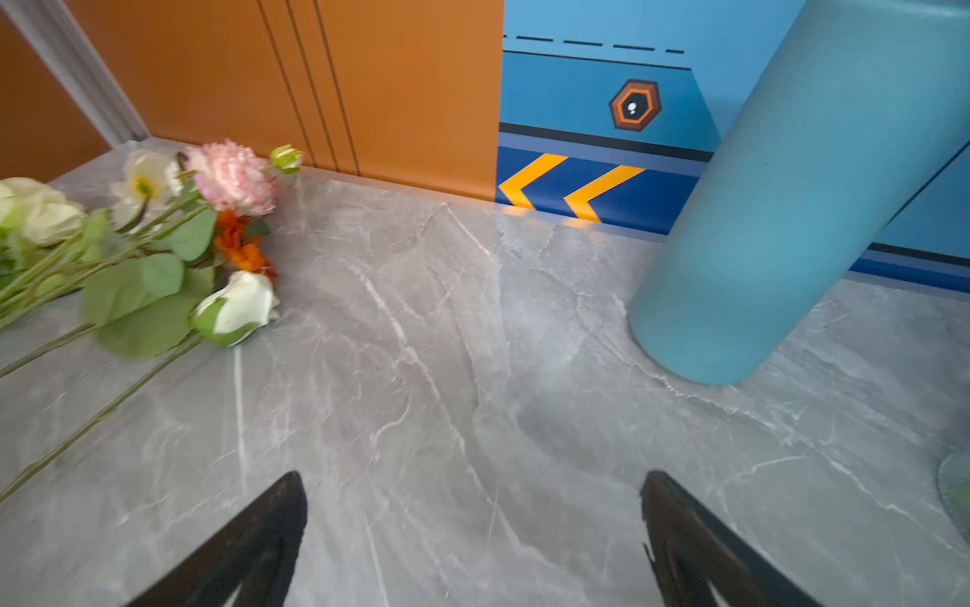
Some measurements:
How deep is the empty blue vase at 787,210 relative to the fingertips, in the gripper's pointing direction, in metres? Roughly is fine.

Measured along the approach axis, the fingertips are short of the empty blue vase at 787,210 by 0.11 m.

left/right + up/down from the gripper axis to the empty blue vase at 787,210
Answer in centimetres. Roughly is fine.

The sideways and vertical offset from the gripper's axis to the empty blue vase at 787,210 is 16 cm to the right and 5 cm up.

